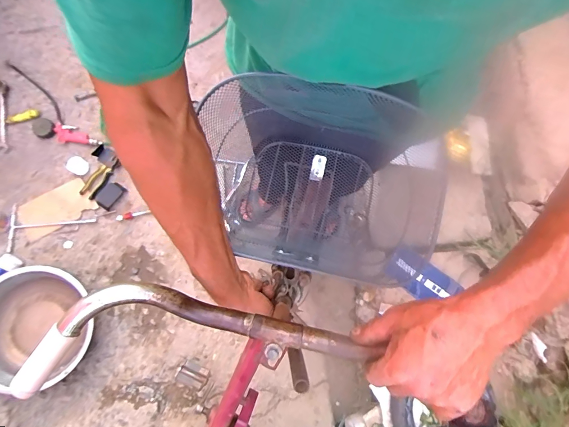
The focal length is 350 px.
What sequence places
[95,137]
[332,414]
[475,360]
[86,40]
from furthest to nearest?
[95,137]
[332,414]
[475,360]
[86,40]

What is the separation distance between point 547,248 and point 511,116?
54.16 inches

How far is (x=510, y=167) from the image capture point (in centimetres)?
142.5

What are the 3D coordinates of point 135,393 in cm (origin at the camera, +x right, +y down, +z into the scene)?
(-51.3, 61.8, 121.6)

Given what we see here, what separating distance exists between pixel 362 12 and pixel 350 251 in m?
1.14

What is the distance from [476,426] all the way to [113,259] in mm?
1260

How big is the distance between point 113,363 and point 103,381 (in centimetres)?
6.2

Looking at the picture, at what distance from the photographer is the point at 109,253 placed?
1.30 metres

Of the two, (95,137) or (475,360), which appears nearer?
(475,360)

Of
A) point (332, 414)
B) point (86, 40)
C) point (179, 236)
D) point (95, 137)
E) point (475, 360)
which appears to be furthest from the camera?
point (95, 137)

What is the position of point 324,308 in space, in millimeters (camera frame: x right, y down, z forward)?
(147, 350, 1290)

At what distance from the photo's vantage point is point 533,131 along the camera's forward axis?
1.38 m

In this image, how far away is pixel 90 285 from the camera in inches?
50.87

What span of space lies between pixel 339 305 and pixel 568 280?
3.465ft

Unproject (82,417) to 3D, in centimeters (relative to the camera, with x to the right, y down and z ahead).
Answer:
(-68.0, 68.8, 119.7)

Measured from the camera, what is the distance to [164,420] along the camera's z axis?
1.21 metres

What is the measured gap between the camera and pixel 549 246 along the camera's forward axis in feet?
0.97

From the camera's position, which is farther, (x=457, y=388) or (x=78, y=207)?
(x=78, y=207)

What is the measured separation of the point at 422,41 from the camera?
11.75 inches

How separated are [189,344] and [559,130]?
161.9 centimetres

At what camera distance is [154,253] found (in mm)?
1316

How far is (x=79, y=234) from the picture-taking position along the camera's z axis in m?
1.32

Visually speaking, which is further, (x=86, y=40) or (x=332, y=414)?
(x=332, y=414)
